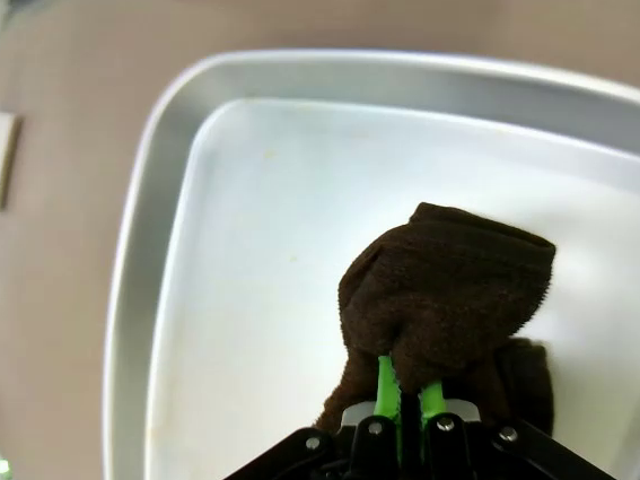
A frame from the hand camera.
> What's the range from the camera to the tray at (x=198, y=203)?
a: 219 millimeters
b: 409 millimeters
a
> What's the range from the camera to the cloth at (x=446, y=288)?
a: 124 millimeters
b: 71 millimeters
a
> What's the range from the camera to pixel (x=638, y=133)?
a: 75 millimeters
b: 120 millimeters
b
> What's the range from the camera to pixel (x=16, y=279)?
a: 489 millimeters
b: 225 millimeters
c: 332 millimeters
c
> What's the range from the camera to pixel (x=111, y=189)?
a: 258 millimeters
b: 471 millimeters
c: 1562 millimeters
d: 857 millimeters
a
> What's the range from the camera to pixel (x=453, y=90)?
a: 153 millimeters
b: 331 millimeters
a
> How distant is the cloth at (x=446, y=288) from the tray at (x=198, y=203)?
a: 81 millimeters
b: 147 millimeters
c: 45 millimeters
d: 266 millimeters
b
> is pixel (x=140, y=230) nearer to camera compared to pixel (x=330, y=251)
a: No
b: Yes
a
